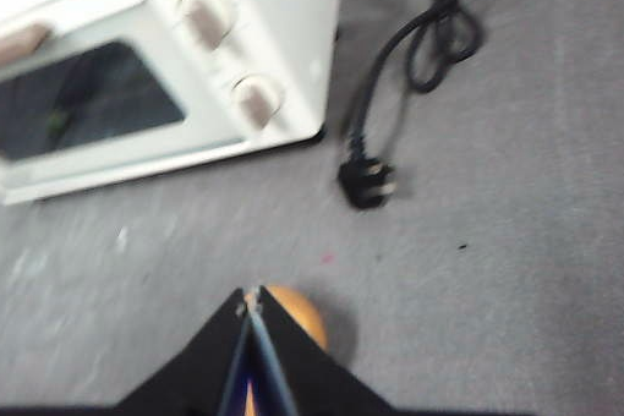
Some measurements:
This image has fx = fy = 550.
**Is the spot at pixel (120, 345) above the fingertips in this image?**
No

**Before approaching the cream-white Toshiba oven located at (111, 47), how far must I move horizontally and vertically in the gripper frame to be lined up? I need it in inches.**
3.9 inches to the left, then 1.1 inches up

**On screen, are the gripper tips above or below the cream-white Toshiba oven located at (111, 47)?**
Below

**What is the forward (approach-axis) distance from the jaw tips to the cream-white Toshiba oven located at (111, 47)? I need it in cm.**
Around 29.8 centimetres

